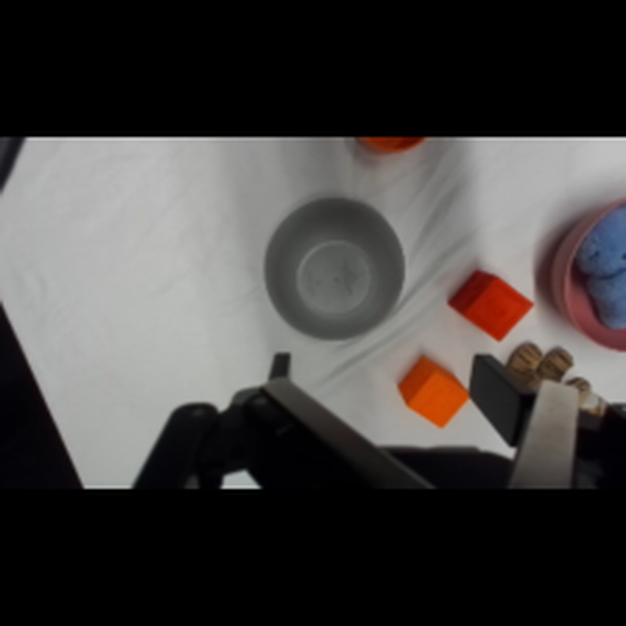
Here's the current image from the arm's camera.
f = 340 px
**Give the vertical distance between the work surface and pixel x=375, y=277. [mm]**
58

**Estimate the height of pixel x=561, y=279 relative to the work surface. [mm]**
44

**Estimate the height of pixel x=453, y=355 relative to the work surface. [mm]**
0

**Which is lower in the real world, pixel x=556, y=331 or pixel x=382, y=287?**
pixel x=556, y=331

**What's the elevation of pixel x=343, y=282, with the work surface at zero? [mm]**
63

